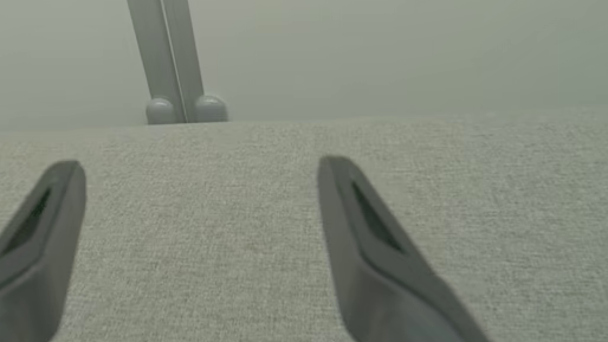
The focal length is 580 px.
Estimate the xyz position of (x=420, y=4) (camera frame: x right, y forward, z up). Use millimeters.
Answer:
(121, 641, 176)

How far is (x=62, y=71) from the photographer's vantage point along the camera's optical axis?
71.5 cm

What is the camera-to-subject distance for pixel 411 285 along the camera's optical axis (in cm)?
8.8

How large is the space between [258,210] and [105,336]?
10.5cm

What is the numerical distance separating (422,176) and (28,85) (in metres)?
0.594

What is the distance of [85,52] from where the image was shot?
70.0 centimetres

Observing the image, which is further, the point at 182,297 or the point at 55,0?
the point at 55,0

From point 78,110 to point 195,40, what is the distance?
0.202 meters

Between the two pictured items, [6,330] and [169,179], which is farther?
[169,179]

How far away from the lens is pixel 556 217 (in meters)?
0.302

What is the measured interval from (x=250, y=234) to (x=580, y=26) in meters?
0.495

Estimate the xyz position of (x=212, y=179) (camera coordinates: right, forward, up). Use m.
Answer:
(-0.053, 0.344, -0.005)

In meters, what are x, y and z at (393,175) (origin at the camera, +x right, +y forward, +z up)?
(0.048, 0.340, -0.002)

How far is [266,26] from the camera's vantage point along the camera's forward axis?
0.665m

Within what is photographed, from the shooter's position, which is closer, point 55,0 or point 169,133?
point 169,133

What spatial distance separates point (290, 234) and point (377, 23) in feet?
1.368

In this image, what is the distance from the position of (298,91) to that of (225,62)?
9.5 cm

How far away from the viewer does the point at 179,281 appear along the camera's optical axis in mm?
270

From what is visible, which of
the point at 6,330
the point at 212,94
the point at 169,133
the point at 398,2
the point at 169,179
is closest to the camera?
the point at 6,330

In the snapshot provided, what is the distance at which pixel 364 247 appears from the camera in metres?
0.094

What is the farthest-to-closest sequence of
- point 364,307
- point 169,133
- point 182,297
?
1. point 169,133
2. point 182,297
3. point 364,307

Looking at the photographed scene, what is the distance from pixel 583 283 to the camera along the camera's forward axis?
0.873 feet

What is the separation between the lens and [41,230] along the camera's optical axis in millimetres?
86
